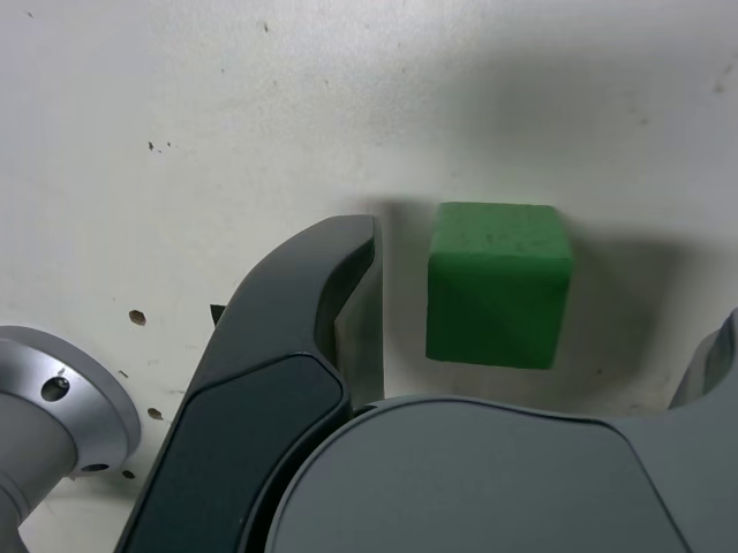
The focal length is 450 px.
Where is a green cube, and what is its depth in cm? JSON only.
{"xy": [498, 286], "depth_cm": 11.7}
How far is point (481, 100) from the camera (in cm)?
13.4
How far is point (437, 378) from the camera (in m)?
0.193
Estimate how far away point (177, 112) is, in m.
0.156
